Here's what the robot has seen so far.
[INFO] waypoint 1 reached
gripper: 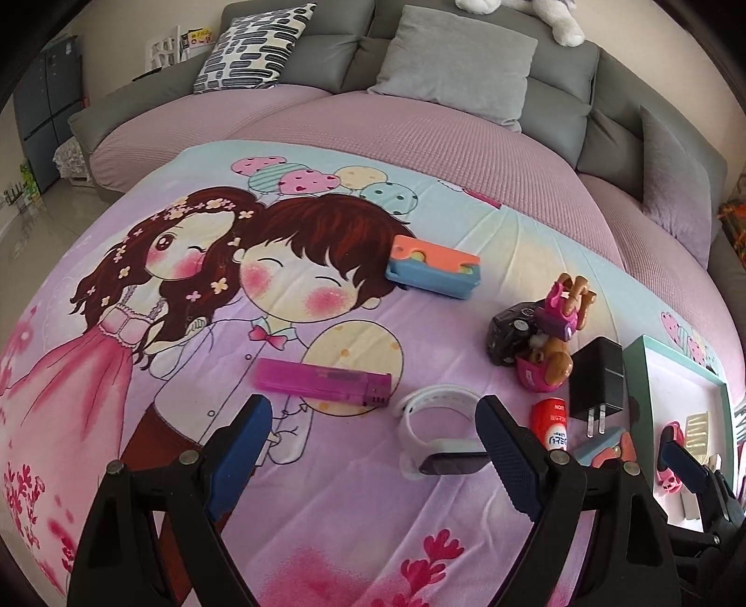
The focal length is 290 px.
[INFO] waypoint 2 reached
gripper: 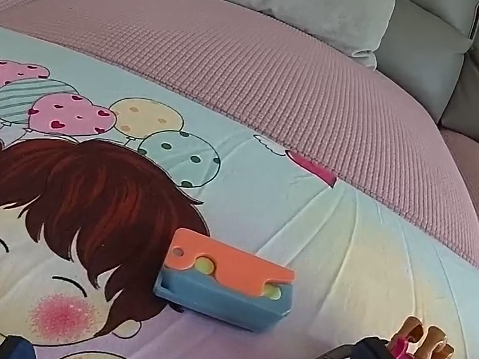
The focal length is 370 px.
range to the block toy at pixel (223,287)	17.8 centimeters
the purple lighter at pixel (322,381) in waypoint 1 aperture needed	1.9 centimeters
